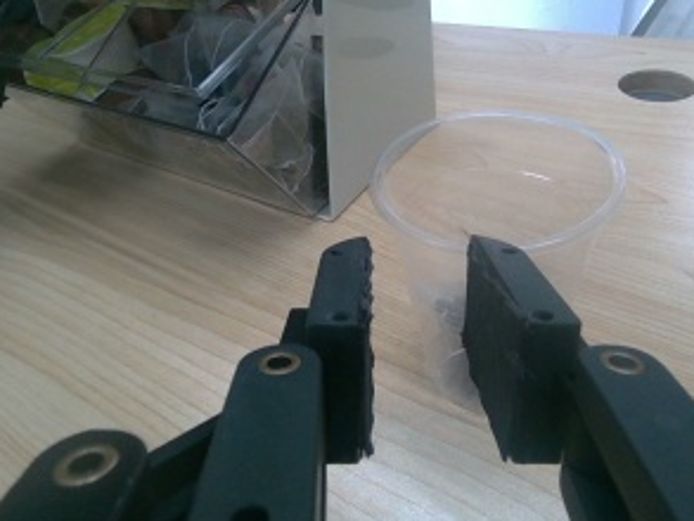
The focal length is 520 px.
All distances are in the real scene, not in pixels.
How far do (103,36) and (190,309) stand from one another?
170mm

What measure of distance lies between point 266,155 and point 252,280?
2.55 inches

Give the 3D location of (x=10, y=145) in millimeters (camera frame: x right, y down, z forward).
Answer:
(-278, -95, 437)

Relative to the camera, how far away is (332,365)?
0.259 feet

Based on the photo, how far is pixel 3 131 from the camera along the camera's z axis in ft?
1.52

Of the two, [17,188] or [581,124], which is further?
[17,188]

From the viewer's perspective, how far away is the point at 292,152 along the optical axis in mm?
259

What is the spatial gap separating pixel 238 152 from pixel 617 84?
28.2 centimetres

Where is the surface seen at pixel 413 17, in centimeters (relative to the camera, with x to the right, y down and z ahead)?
(3.9, -14.1, 29.3)

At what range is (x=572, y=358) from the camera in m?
0.07

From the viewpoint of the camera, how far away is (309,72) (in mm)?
249

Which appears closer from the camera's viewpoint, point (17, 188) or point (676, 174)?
point (676, 174)

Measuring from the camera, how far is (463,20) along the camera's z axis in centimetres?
178.5

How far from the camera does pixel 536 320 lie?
0.241ft

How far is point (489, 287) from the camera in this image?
0.09 metres

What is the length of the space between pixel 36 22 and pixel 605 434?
0.44m
